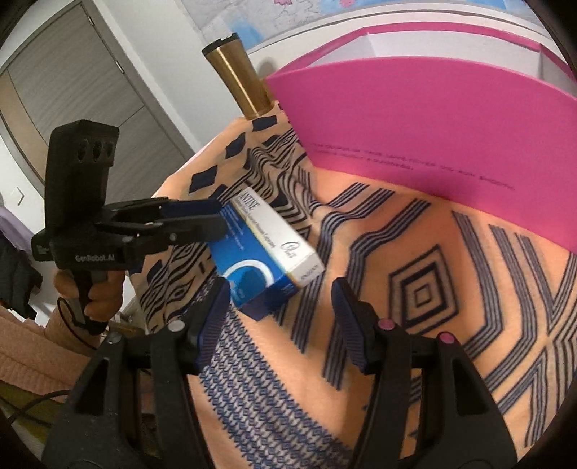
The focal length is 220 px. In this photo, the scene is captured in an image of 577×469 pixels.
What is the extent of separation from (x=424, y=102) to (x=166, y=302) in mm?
258

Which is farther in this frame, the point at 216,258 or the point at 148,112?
the point at 148,112

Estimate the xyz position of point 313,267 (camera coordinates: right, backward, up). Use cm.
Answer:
(2.1, -13.8, -2.6)

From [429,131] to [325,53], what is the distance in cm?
16.8

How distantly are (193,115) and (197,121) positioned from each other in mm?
42

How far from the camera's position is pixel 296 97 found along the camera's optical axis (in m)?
0.159

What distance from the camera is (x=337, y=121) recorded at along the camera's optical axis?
0.501 feet

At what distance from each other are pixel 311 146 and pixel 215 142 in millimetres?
301

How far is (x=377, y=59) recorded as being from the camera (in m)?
0.088

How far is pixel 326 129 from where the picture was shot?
16.9 cm

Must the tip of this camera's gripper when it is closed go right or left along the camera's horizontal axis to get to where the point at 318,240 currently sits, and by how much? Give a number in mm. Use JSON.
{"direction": "right", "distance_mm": 28}

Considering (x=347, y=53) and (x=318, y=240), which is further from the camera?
(x=347, y=53)

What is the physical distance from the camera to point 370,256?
0.135 metres

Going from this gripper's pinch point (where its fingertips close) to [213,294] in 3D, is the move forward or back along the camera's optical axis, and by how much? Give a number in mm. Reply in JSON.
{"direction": "back", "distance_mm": 32}

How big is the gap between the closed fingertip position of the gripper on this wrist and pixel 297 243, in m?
0.030

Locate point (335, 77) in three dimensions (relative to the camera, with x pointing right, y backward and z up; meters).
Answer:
(0.037, -0.118, 0.098)

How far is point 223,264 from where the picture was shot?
0.152 m

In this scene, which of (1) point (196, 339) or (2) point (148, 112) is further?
(2) point (148, 112)

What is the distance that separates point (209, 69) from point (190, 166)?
0.508m

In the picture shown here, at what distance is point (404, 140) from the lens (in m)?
0.124

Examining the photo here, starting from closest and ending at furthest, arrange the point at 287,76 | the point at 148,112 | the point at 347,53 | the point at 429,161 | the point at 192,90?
1. the point at 429,161
2. the point at 287,76
3. the point at 347,53
4. the point at 192,90
5. the point at 148,112

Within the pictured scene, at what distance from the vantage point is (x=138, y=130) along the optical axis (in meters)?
1.043

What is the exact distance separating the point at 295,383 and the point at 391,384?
0.077m

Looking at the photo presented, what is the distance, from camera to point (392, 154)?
0.143 meters

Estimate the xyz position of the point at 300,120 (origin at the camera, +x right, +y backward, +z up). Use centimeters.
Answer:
(1.9, -18.1, 9.4)

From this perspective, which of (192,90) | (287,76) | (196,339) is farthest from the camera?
(192,90)

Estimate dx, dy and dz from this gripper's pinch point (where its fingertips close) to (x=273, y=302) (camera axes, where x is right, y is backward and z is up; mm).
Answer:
(-5, -8, -12)
